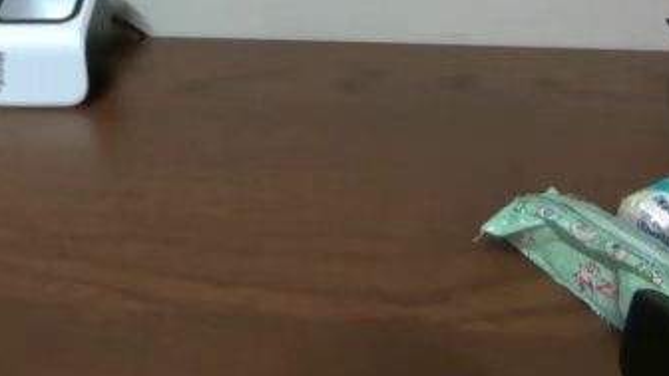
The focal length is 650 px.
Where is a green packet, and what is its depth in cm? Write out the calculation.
Position in the image: (596, 255)
Endpoints: (600, 315), (644, 239)
Size in pixels = √((644 - 600)² + (315 - 239)²) = 88 px
True size ≈ 4.2 cm
Depth = focal length · true size / size in pixels = 650 · 4.2 / 88 = 31.0 cm
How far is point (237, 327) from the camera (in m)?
0.314
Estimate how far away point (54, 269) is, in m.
0.350
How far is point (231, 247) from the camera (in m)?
0.363
